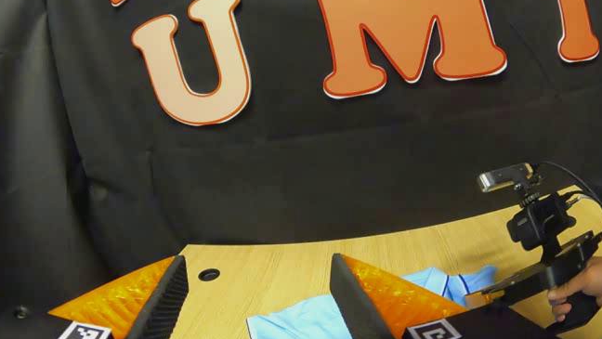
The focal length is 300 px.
Is the camera closer to the spot at (135, 32) than to the spot at (65, 122)? Answer yes or no.
Yes

How far away does the spot at (250, 332) sit from the point where this was shot (millimeters)?
472

Along the viewing direction, how far away is the spot at (198, 225) (millimeters)?
800

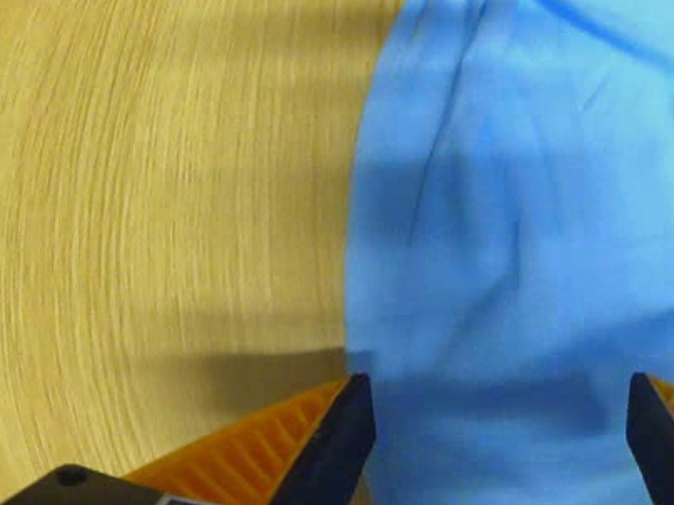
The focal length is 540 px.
Is the camera closer to the tabletop located at (104, 105) than to the blue shirt located at (671, 155)? Answer yes or no.
No

How far away does the spot at (152, 239) sit from the point where this was shot (millimeters)?
214

Along the viewing direction, how far away is the spot at (326, 87) (millimeters)?
214

